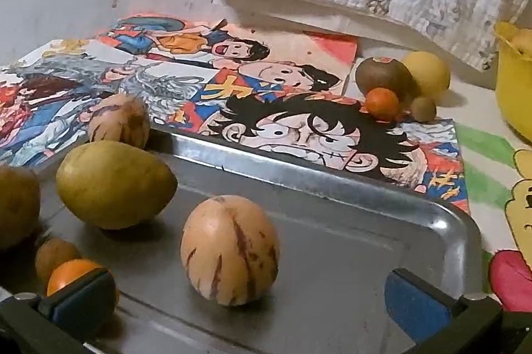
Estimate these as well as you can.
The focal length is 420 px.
Question: What is the 3D position of the green mango relative to the camera, given as x, y, z in millimetres with axes x forward, y left, z up?
Answer: (223, 74, -7)

Question: how far is the striped pepino melon from the camera along each axis (x forward, y left, z up)? give three numbers in millimetres.
Answer: (184, 9, -35)

